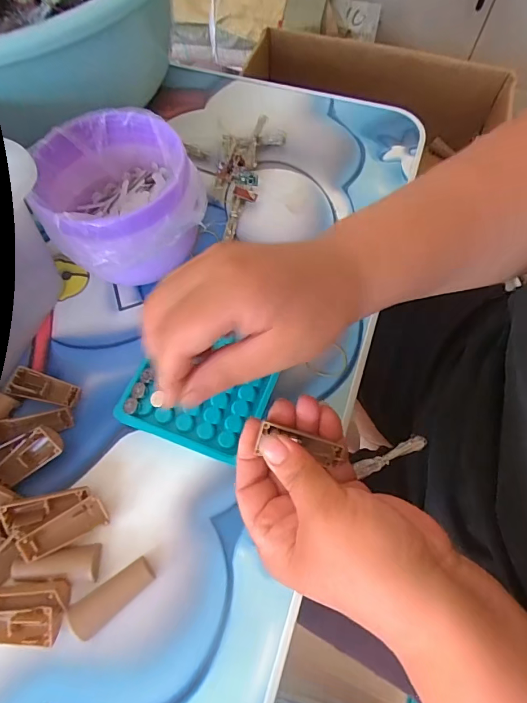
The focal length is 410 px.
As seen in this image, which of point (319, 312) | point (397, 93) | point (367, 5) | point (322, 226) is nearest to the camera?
point (319, 312)

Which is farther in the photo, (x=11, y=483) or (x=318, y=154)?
(x=318, y=154)

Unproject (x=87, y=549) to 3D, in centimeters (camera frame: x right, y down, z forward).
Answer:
(-11.0, 12.3, 25.5)

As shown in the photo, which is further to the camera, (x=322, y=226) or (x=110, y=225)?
(x=322, y=226)

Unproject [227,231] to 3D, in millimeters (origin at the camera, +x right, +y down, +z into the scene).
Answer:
(-31, -103, 355)

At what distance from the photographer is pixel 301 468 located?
8.28 inches

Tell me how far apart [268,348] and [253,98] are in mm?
353

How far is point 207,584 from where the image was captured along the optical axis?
0.249 meters

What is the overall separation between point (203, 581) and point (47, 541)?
0.100m

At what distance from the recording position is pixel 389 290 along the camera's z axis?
230mm

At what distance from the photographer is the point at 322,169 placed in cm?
39.0

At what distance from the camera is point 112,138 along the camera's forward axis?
312 mm

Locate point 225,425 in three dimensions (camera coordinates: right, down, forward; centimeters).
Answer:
(-2.6, 5.0, 27.4)

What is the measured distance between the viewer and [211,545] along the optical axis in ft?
0.847

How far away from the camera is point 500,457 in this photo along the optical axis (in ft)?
0.800

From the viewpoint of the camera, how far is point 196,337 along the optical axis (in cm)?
18.8

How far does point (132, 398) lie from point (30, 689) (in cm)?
16.8

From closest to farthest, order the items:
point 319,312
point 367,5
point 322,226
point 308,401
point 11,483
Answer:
point 319,312 < point 308,401 < point 11,483 < point 322,226 < point 367,5

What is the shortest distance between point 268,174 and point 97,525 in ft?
1.067

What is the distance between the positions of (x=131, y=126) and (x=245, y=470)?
0.258 m

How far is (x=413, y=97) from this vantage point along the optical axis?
0.671 metres

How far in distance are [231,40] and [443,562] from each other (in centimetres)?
99.4

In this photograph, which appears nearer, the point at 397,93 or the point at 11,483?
the point at 11,483
